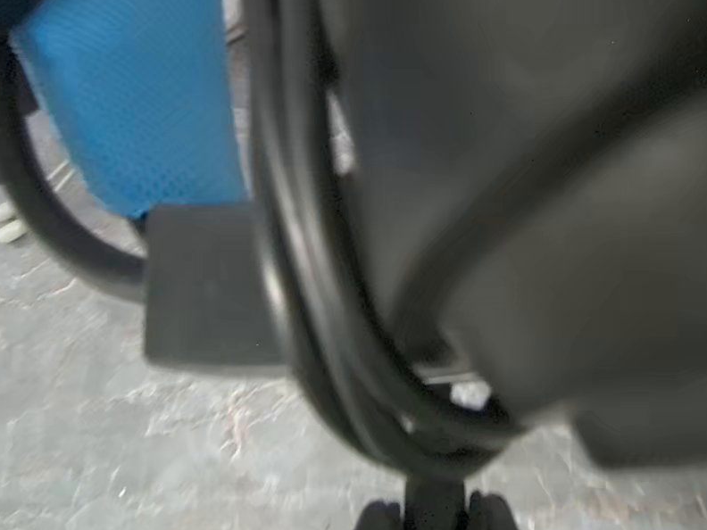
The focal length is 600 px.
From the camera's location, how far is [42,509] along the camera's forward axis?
11.04 inches

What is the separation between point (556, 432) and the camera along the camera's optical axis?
164 millimetres

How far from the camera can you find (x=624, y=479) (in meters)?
0.151

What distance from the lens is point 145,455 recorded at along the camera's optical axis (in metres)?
0.253

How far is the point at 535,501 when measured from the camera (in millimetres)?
164

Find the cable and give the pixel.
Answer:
[298,256]

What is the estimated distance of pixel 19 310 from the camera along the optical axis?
1.094ft

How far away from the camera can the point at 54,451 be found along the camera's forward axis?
286 mm

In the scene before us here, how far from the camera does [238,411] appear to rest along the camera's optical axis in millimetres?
232

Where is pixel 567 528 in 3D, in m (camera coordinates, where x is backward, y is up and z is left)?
(-0.158, -0.063, -0.056)

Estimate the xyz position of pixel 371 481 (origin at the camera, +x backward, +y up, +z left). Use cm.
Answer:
(-19.4, -6.1, -0.7)
